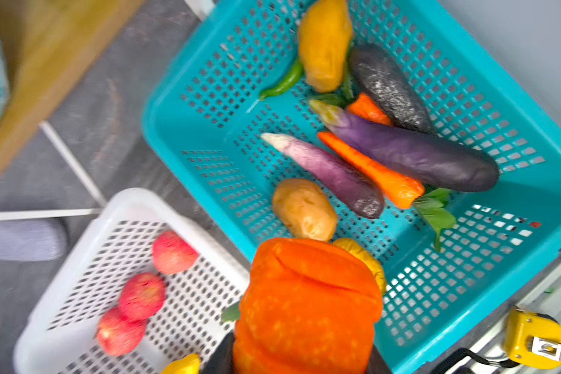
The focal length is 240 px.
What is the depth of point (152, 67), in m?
0.349
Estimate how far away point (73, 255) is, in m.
0.262
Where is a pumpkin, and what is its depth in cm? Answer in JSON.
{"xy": [303, 325], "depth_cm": 7.9}
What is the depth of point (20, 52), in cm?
18.9
